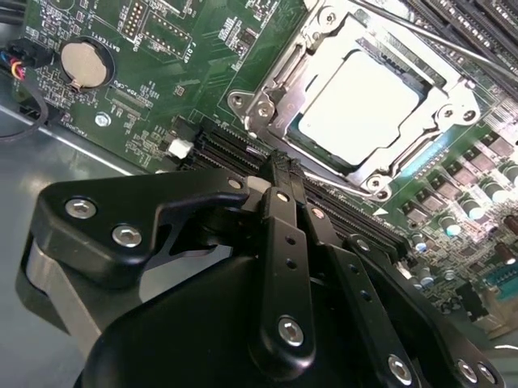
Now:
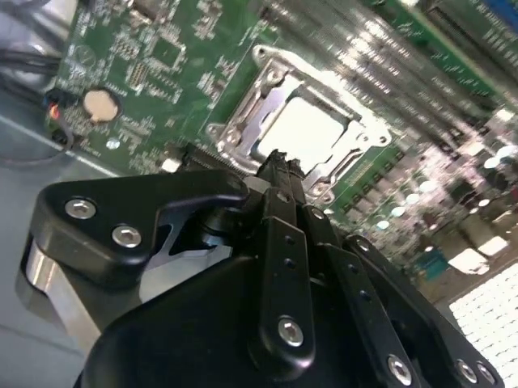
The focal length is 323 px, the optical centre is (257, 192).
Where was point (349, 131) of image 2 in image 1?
[426, 102]
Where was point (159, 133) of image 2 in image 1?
[165, 105]
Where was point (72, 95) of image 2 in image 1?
[45, 50]
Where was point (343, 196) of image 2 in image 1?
[403, 192]
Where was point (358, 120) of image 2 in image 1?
[441, 87]
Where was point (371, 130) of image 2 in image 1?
[457, 101]
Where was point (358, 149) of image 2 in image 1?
[436, 128]
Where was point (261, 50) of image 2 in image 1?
out of view
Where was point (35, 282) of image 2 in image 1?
on the gripper
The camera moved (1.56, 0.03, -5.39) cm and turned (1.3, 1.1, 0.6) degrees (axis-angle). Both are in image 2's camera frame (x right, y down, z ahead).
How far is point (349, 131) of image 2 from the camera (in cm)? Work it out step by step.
Match in image 1: (426, 102)
Lens distortion: small
Without the rotation = (426, 102) rotated by (-1.3, -1.1, -0.6) degrees = (416, 109)
Disparity in x = 416 - 349 = 67 px
Pixels from centre = 416 - 257 = 159 px
Depth = (focal length · move right - pixels from centre · move ahead) / disparity = (323 · 1.56 - 159 · (-5.39)) / 67 = (503.88 - (-857.01)) / 67 = 1360.89 / 67 = 20.3 cm
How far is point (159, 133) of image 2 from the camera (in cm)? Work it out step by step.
Match in image 1: (165, 105)
Lens distortion: small
Without the rotation = (165, 105) rotated by (-1.3, -1.1, -0.6) degrees = (158, 113)
Disparity in y = 113 - 133 = -20 px
Pixels from centre = 113 - 192 = -79 px
Depth = (focal length · move down - pixels from centre · move ahead) / disparity = (323 · 0.03 - (-79) · (-5.39)) / (-20) = (9.69 - 425.81) / (-20) = -416.12 / (-20) = 20.8 cm
